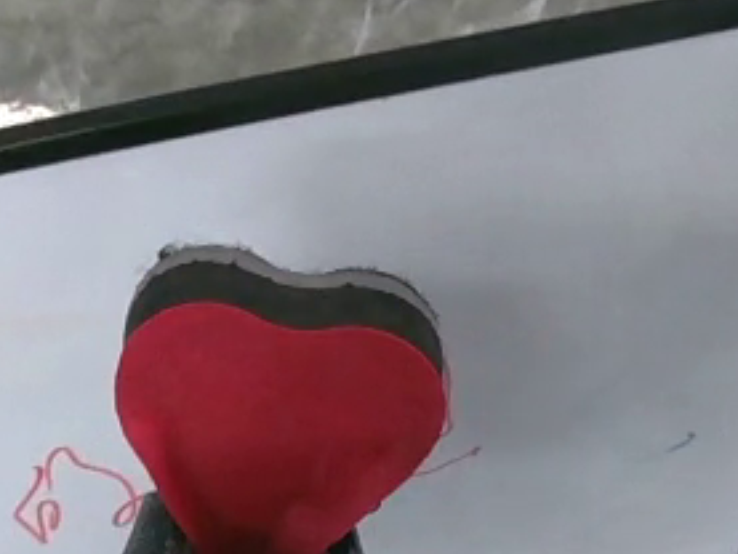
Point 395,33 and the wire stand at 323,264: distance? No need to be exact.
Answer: Not in the image
What is the distance between the camera and point 225,374? No need to be exact.
Answer: Roughly 0.11 m
What's the depth to point 174,51? No need to be exact.
Answer: Roughly 0.31 m
Locate a whiteboard and estimate the distance from the camera (meters).
Answer: 635,235, 0.20 m
